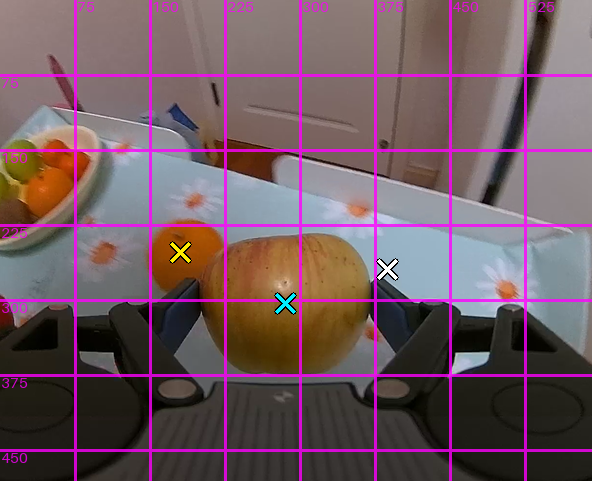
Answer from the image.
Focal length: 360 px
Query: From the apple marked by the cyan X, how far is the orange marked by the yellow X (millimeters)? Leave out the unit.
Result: 152
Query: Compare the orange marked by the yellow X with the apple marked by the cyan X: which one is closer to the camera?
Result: apple
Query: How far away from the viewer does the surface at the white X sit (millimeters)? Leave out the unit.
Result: 276
